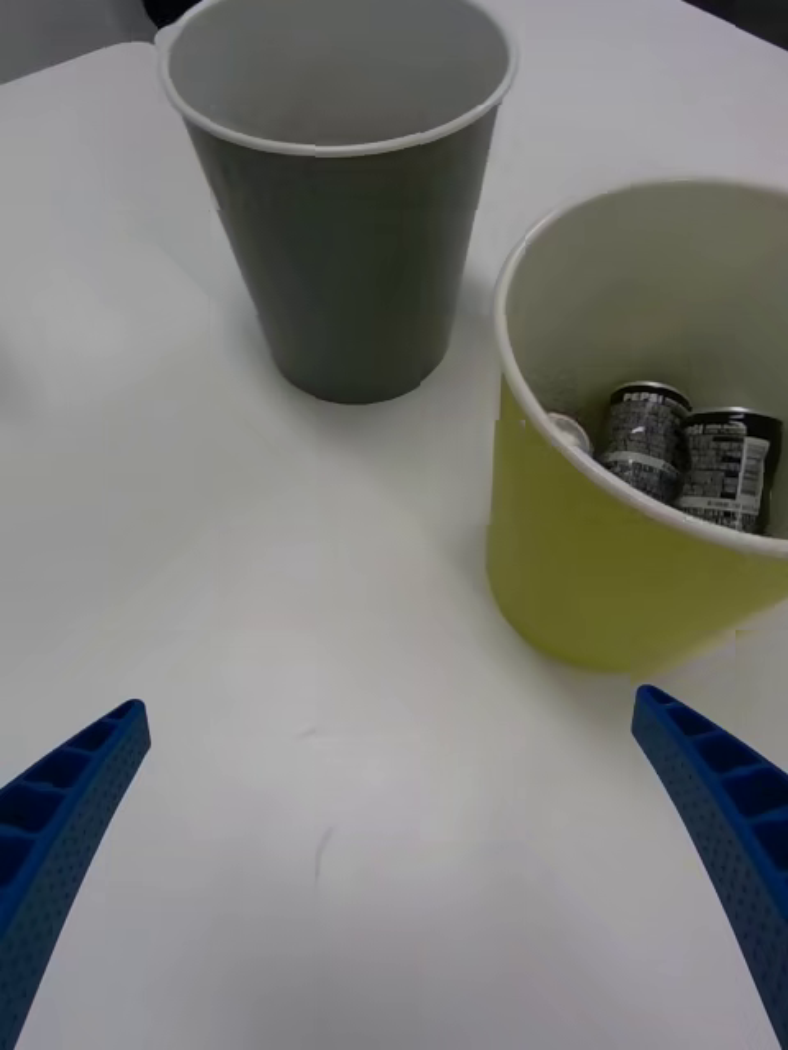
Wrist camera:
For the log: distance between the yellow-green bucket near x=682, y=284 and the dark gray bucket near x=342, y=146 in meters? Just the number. 0.196
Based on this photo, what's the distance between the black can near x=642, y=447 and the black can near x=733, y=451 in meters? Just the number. 0.050
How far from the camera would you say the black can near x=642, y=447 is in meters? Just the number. 0.382
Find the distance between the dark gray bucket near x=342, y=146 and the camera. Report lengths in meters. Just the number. 0.325
